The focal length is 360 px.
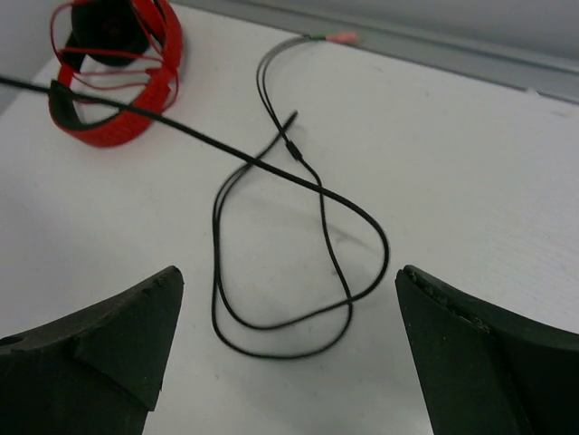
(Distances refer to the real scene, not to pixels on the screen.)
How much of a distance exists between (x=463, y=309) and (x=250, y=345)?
211 millimetres

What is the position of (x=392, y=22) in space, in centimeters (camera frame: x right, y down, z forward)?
(10.8, -21.8, 38.9)

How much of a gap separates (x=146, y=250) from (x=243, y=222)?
0.104 metres

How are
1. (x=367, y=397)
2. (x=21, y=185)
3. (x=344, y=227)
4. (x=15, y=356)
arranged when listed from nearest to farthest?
(x=15, y=356) < (x=367, y=397) < (x=344, y=227) < (x=21, y=185)

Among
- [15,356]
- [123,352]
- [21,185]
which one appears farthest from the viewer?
[21,185]

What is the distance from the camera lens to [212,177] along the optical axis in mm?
353

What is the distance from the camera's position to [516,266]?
9.48 inches

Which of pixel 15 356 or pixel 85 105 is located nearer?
pixel 15 356

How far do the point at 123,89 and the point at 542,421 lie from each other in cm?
51.5

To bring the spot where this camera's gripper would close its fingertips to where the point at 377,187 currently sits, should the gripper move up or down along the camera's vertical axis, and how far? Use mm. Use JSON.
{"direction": "up", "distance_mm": 50}

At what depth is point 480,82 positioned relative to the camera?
303 millimetres

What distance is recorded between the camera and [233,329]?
28.5 cm

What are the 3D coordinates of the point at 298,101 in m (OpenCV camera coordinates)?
(0.004, -0.119, 0.357)

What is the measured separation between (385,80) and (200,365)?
300 mm

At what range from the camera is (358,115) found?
328 millimetres

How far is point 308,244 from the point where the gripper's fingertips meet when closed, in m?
0.146

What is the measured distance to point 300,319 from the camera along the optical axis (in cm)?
27.2

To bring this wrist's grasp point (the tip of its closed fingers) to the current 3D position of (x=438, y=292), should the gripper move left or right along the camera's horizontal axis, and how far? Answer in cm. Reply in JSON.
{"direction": "right", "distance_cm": 4.7}

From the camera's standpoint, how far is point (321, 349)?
25.8cm

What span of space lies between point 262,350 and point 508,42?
35.9cm

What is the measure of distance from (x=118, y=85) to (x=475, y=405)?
0.515 metres

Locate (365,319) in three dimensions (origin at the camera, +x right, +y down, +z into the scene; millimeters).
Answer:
(52, 72, 258)

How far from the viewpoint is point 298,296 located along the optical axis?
27.9 centimetres

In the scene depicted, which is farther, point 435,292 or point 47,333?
point 435,292

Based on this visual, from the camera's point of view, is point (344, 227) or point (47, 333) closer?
point (47, 333)

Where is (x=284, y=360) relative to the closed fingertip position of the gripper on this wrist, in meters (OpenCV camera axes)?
(-0.005, 0.081, 0.115)

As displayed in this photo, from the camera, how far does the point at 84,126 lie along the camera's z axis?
15.29 inches
